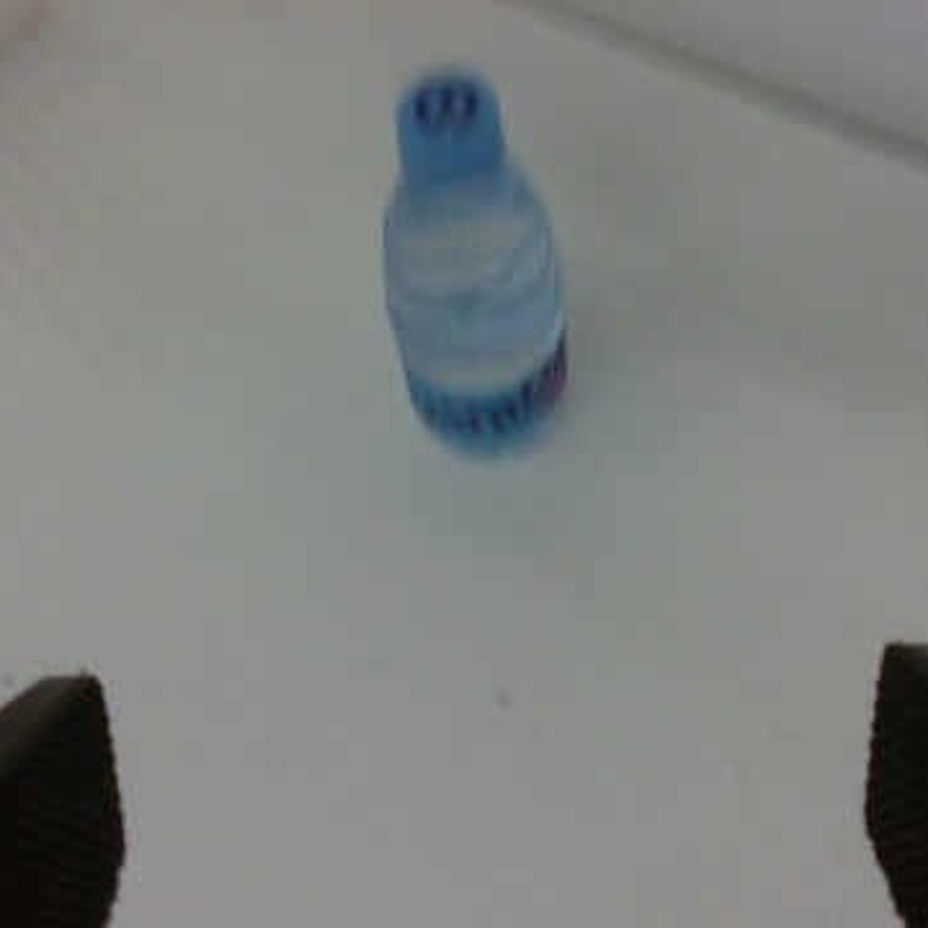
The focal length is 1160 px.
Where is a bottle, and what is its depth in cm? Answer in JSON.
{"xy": [473, 271], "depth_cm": 39.1}
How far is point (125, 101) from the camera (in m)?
0.577
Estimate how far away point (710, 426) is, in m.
0.473
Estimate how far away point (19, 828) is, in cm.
9.8
